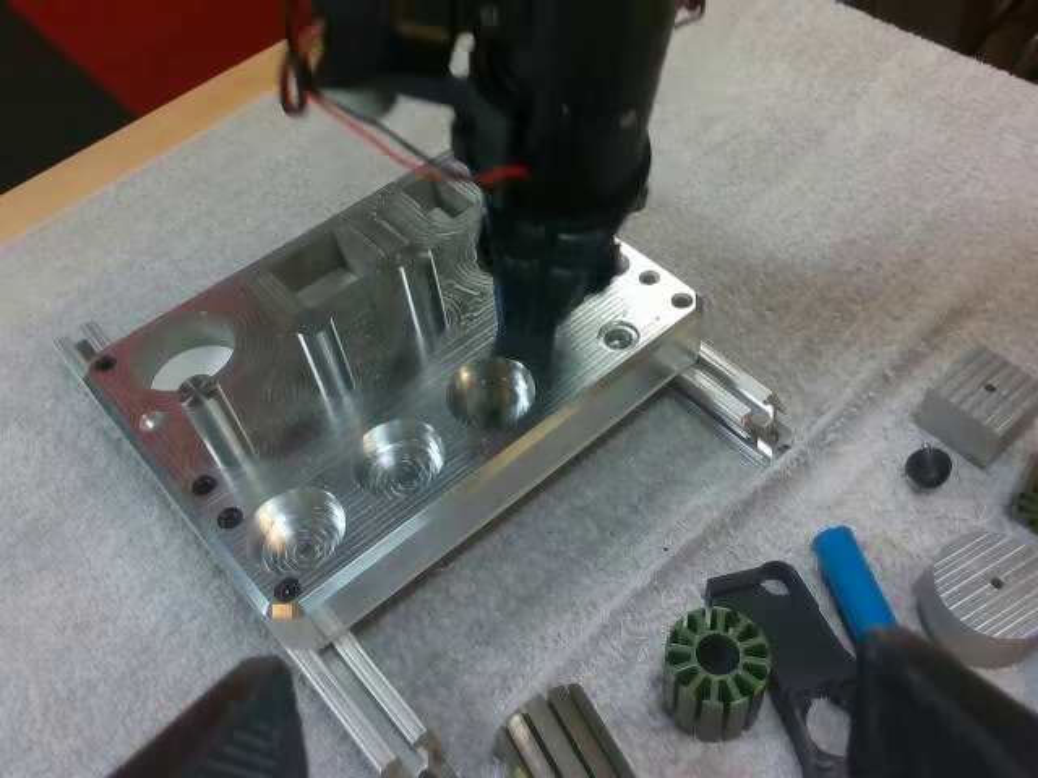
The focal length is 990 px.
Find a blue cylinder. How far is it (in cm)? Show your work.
Location: (860, 598)
Opposite edges: (833, 590), (871, 572)
Size in the image = sqrt((871 - 833)**2 + (590 - 572)**2) = 42 px
True size ~ 1.7 cm
Distance from the camera = focal length * true size / size in the image = 990 * 1.7 / 42 = 40.1 cm
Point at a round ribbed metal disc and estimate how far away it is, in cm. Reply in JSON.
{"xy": [978, 592], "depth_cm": 39.0}
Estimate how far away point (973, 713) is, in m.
0.078
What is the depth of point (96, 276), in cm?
57.3
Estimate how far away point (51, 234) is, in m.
0.598
